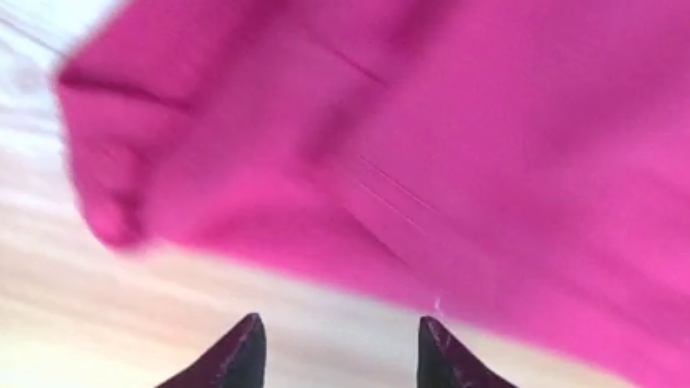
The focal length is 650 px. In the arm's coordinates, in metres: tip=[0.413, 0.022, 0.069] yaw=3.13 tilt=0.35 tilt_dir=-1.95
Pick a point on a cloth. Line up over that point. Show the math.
Cloth: pixel (535, 92)
Going straight down, the gripper lands at: (318, 226)
Gap right in the image ≈ 0.062 m
Gap up in the image ≈ 0.039 m
Image right, in the arm's axes = (cos(yaw), sin(yaw)) = (cos(3.13), sin(3.13)) = (-1.000, 0.012)
Image up, in the arm's axes = (-sin(yaw), cos(yaw)) = (-0.012, -1.000)
Move = gap right × image right + gap up × image up = 0.062 × (-1.000, 0.012) + 0.039 × (-0.012, -1.000) = (-0.062, -0.038) m
Goal = tip + move = (0.413, 0.022) + (-0.062, -0.038) = (0.351, -0.016) m
Length of the move = √((-0.062)² + (-0.038)²) = 0.073 m
Lined up before the move (within 0.02 m)? 0.073 ≥ 0.02, so no
